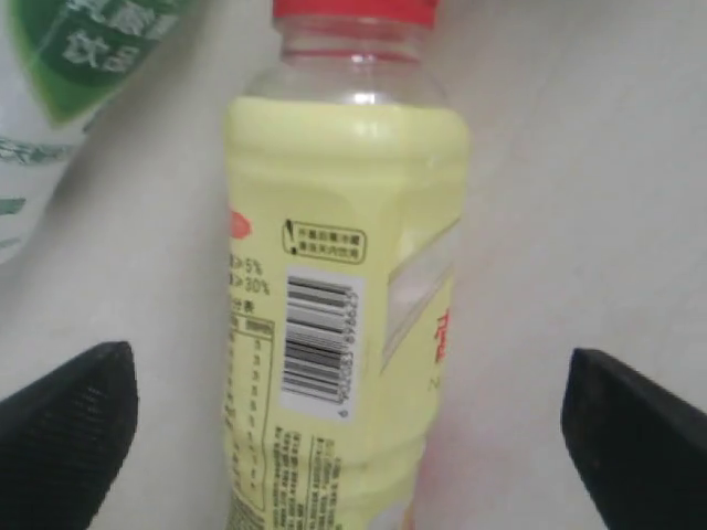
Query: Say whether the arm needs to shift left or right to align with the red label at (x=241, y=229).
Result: left
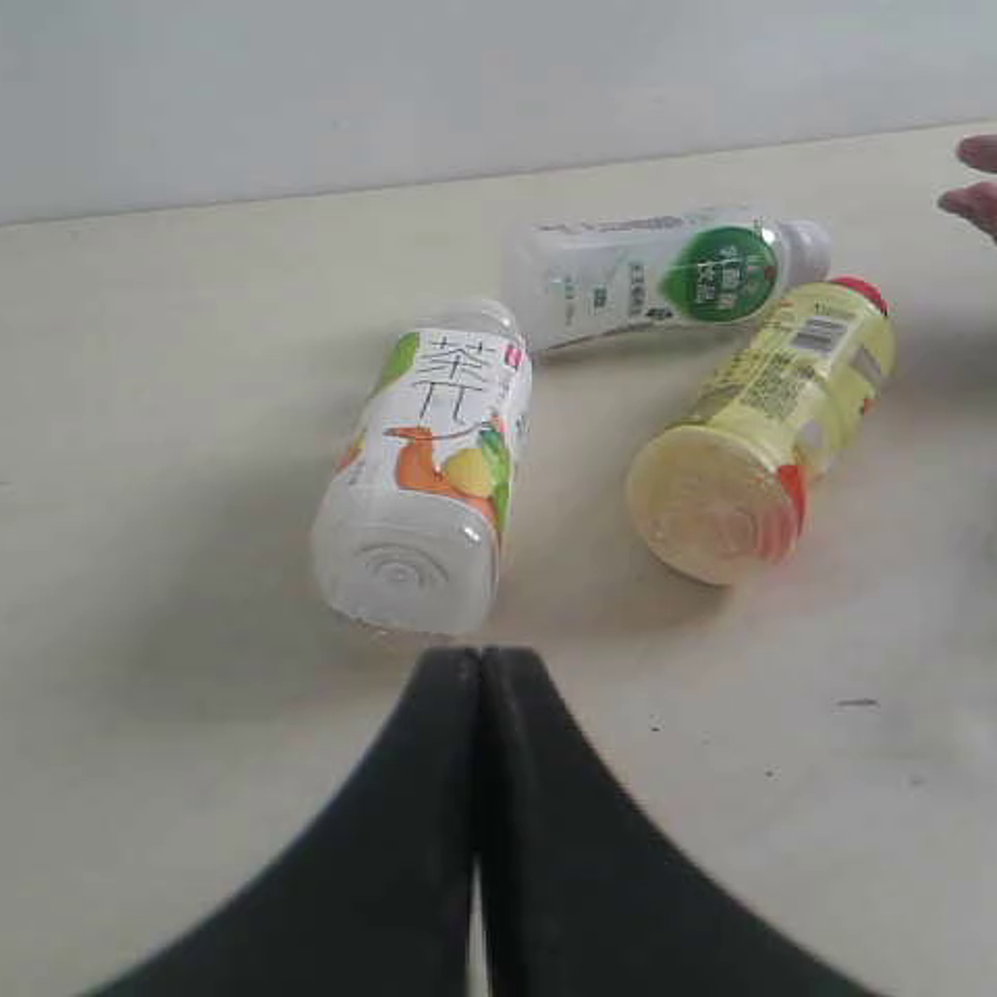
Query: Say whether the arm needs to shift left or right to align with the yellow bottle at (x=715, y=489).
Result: right
